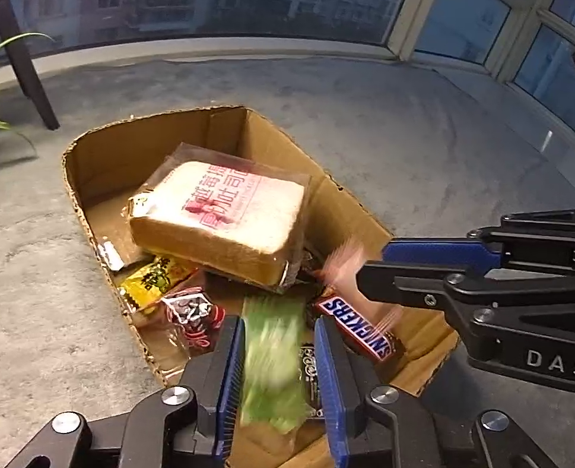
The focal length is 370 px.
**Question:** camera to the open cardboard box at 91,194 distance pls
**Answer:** 26.4 centimeters from the camera.

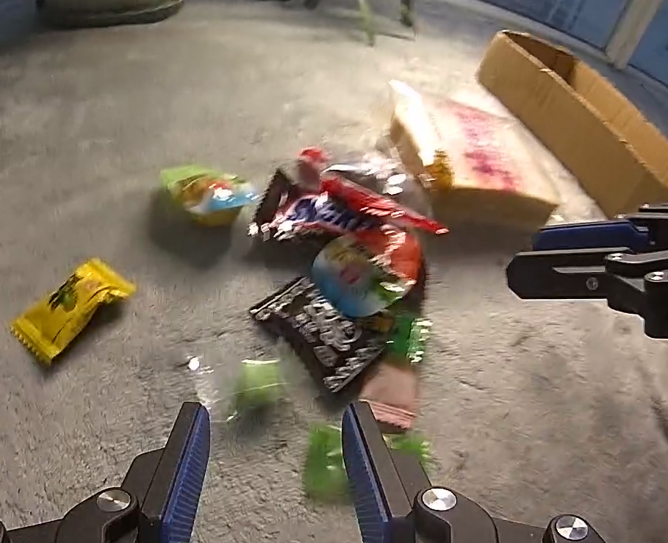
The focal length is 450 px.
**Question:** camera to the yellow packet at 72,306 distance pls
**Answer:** 14.8 centimeters from the camera.

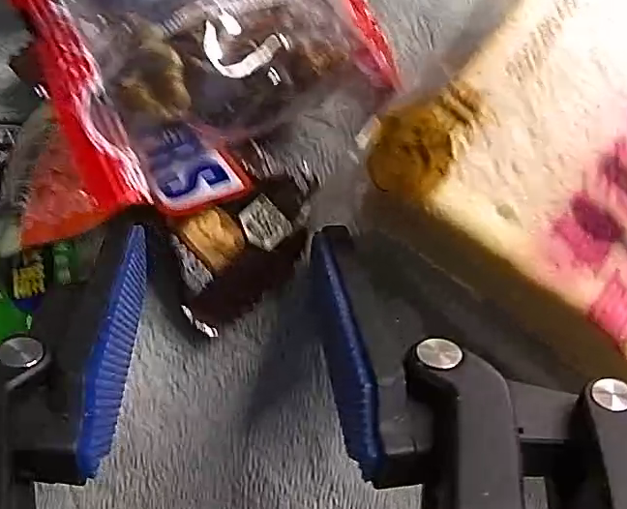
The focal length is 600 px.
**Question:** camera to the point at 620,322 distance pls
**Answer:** 10.2 centimeters from the camera.

